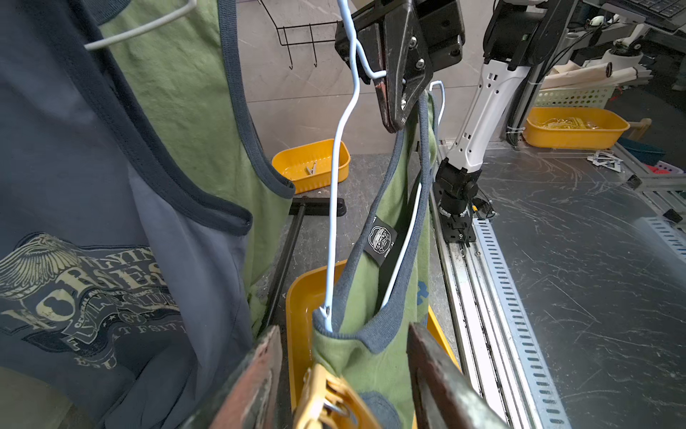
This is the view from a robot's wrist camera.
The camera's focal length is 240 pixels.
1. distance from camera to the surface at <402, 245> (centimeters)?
18.4 cm
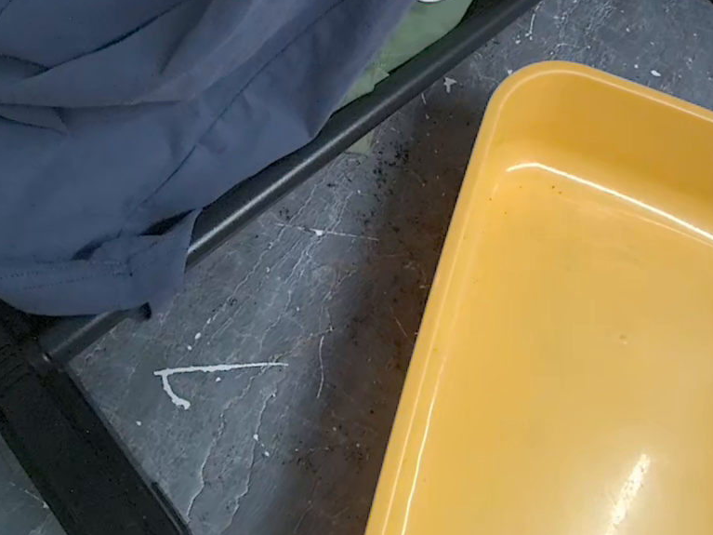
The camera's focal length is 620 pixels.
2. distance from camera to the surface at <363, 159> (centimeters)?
39.0 cm
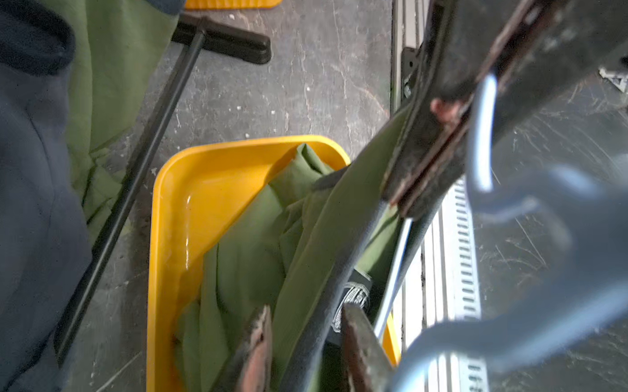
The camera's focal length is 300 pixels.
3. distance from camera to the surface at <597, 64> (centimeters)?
6.2 cm
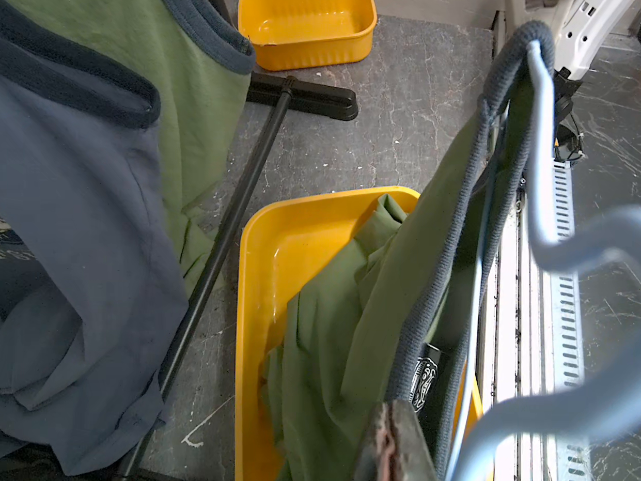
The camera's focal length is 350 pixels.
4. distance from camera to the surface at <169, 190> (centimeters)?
38.1 cm
